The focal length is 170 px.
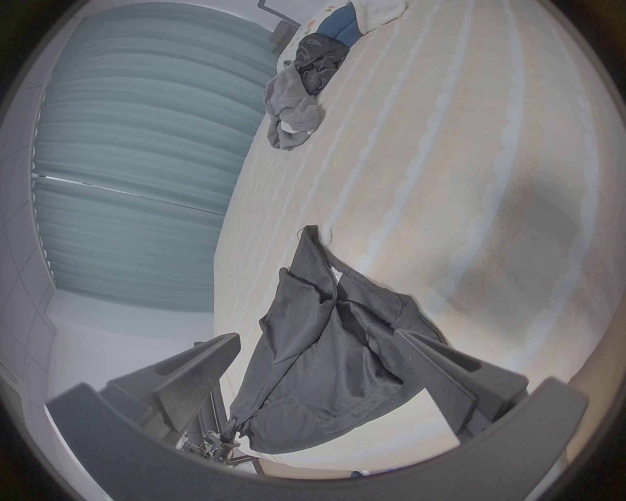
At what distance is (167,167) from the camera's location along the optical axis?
3.429 feet

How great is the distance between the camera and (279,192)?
0.382 metres

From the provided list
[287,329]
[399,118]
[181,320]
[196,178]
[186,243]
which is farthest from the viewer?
[181,320]

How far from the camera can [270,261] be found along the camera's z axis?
1.170 feet

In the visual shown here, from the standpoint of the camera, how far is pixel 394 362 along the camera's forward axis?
0.385ft

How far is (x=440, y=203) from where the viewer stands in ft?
0.382

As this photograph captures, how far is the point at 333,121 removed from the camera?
0.842 feet

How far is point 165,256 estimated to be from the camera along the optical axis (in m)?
1.465

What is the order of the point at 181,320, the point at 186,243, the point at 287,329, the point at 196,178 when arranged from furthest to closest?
1. the point at 181,320
2. the point at 186,243
3. the point at 196,178
4. the point at 287,329

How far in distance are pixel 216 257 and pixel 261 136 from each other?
959 millimetres

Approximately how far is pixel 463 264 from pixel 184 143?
1.703 metres

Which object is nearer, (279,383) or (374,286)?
(374,286)

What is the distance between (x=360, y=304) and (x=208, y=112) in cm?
162.9

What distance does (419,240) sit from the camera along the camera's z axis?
0.129 meters

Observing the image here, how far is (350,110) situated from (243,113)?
4.522ft

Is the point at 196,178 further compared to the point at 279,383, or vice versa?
the point at 196,178

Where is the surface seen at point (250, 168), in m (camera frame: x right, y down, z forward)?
(-0.321, -0.423, 0.782)

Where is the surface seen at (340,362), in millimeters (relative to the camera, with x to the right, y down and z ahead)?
(26, 106, 144)

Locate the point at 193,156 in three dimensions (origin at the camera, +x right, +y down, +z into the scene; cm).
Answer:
(-98.7, -78.7, 110.3)

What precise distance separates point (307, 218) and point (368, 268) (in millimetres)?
139

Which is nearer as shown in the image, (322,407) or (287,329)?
(322,407)

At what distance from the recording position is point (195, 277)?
1800 millimetres

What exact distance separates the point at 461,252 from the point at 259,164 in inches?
28.34
